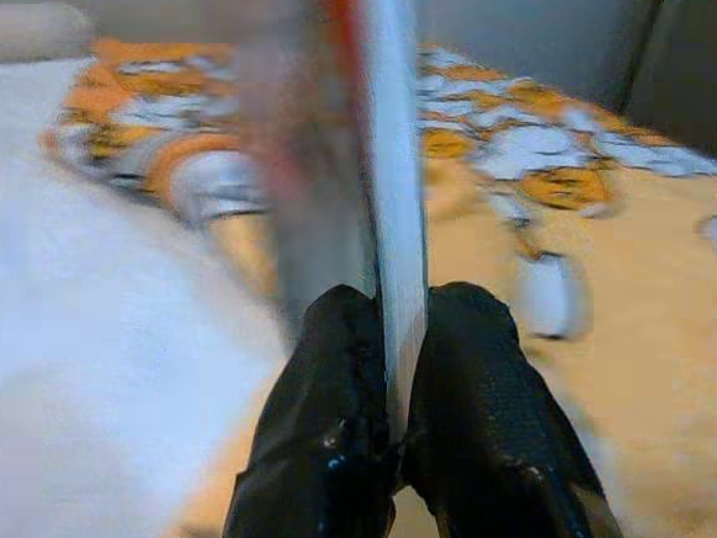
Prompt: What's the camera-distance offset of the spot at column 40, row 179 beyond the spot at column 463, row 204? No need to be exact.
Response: 14 cm

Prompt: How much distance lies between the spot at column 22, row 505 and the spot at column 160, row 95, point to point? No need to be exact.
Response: 73 cm

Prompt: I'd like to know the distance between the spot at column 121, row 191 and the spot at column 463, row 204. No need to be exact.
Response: 39 cm

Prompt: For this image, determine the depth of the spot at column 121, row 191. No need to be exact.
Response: 57 cm

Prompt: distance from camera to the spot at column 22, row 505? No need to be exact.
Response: 28 cm

